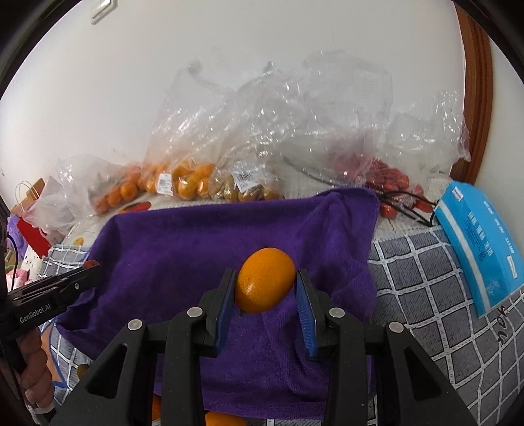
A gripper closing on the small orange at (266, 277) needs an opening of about 2.9 cm.
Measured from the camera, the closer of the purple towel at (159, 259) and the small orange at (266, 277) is the small orange.
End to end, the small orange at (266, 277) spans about 4.1 cm.
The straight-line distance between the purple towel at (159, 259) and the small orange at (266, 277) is 18.4 cm.
